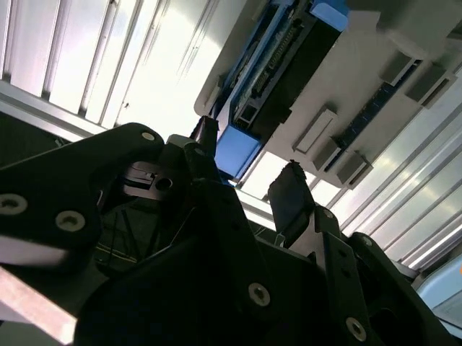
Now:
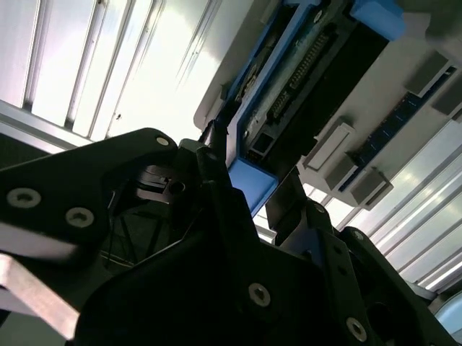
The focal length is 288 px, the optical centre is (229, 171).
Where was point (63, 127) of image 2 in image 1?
[77, 114]
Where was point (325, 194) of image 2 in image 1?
[313, 177]
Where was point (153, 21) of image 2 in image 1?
[158, 18]
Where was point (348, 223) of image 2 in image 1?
[335, 204]
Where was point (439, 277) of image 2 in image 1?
[420, 256]
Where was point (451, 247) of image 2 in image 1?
[430, 227]
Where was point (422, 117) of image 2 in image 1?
[398, 105]
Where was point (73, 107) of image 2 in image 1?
[86, 96]
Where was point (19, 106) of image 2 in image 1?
[38, 95]
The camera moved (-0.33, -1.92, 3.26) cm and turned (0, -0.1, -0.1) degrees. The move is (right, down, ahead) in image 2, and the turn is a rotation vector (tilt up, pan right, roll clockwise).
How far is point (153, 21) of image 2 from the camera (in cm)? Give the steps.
Same point in image 1: (158, 18)
Lens distortion: small
Corrected for the turn = (158, 18) rotated by (0, 0.1, 0.1) degrees = (159, 18)
Disparity in x = 159 - 153 = 6 px, too small to triangulate
Depth by eye: about 23.3 cm
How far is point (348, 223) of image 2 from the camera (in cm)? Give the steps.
Same point in image 1: (335, 204)
Lens distortion: small
Corrected for the turn = (335, 204) rotated by (0, 0.1, 0.1) degrees = (336, 204)
Disparity in y = 204 - 223 = -19 px
Pixels from centre = 204 - 171 = 33 px
Depth = (focal length * move down - pixels from centre * move ahead) / disparity = (288 * (-1.92) - 33 * 3.26) / (-19) = (-552.96 - 107.58) / (-19) = -660.54 / (-19) = 34.8 cm
